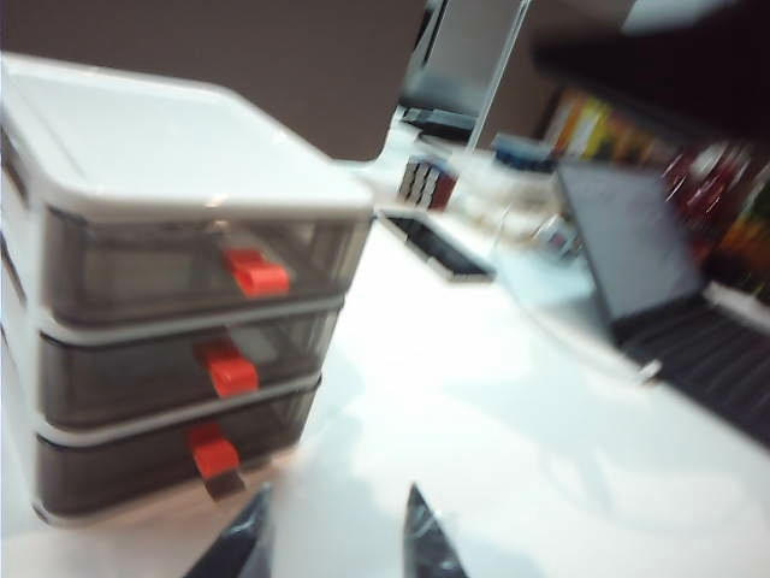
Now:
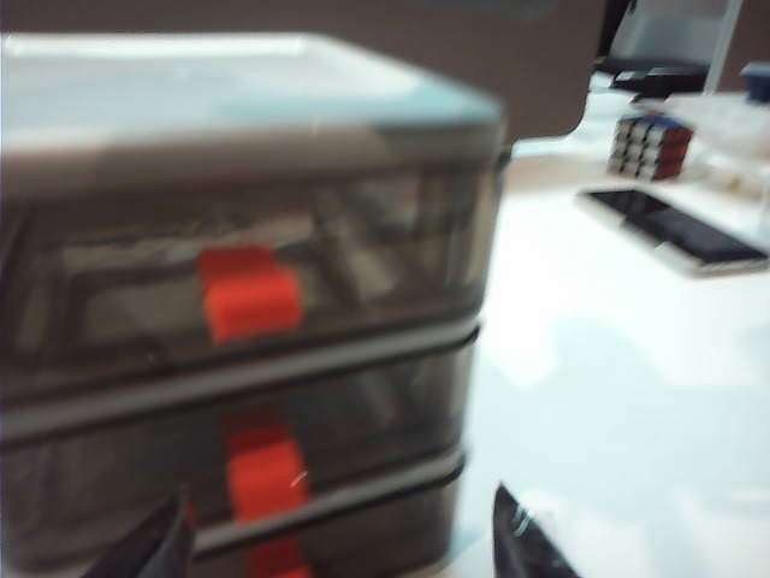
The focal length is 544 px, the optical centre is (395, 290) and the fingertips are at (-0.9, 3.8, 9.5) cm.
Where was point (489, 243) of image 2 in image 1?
[356, 261]
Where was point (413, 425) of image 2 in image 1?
[293, 356]
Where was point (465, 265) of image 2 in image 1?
[339, 269]
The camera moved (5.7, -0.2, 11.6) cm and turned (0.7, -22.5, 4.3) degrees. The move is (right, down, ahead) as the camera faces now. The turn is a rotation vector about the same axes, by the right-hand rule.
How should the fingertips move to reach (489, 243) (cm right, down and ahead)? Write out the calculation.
Same point in image 1: (356, 261)
Lens distortion: small
Corrected for the turn = (356, 261) rotated by (-0.7, 22.5, -4.3) degrees = (574, 261)
Shift in x = 574 − 489 = 85 px
Pixels from centre = 574 − 395 = 179 px
Depth = (focal length × move right − pixels from centre × move ahead) ÷ shift = (544 × 5.7 − 179 × 11.6) ÷ 85 = (3100.8 − 2076.4) ÷ 85 = 1024.4 ÷ 85 = 12.1 cm
Right of the camera = (x − centre x) × depth ÷ focal length = (489 − 395) × 12.1 ÷ 544 = 2.1 cm
Down from the camera = (y − centre y) × depth ÷ focal length = (243 − 290) × 12.1 ÷ 544 = -1.0 cm
Offset = (right, down, depth) − fingertips = (2.1, -1.0, 12.1) − (-0.9, 3.8, 9.5) = (3.0, -4.8, 2.6) cm
Between the fingers? no
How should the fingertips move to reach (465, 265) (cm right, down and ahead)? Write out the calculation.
Same point in image 1: (339, 269)
Lens distortion: small
Corrected for the turn = (339, 269) rotated by (-0.7, 22.5, -4.3) degrees = (556, 271)
Shift in x = 556 − 465 = 91 px
Pixels from centre = 556 − 395 = 161 px
Depth = (focal length × move right − pixels from centre × move ahead) ÷ shift = (544 × 5.7 − 161 × 11.6) ÷ 91 = (3100.8 − 1867.6) ÷ 91 = 1233.2 ÷ 91 = 13.6 cm
Right of the camera = (x − centre x) × depth ÷ focal length = (465 − 395) × 13.6 ÷ 544 = 1.8 cm
Down from the camera = (y − centre y) × depth ÷ focal length = (265 − 290) × 13.6 ÷ 544 = -0.6 cm
Offset = (right, down, depth) − fingertips = (1.8, -0.6, 13.6) − (-0.9, 3.8, 9.5) = (2.7, -4.4, 4.1) cm
Between the fingers? no
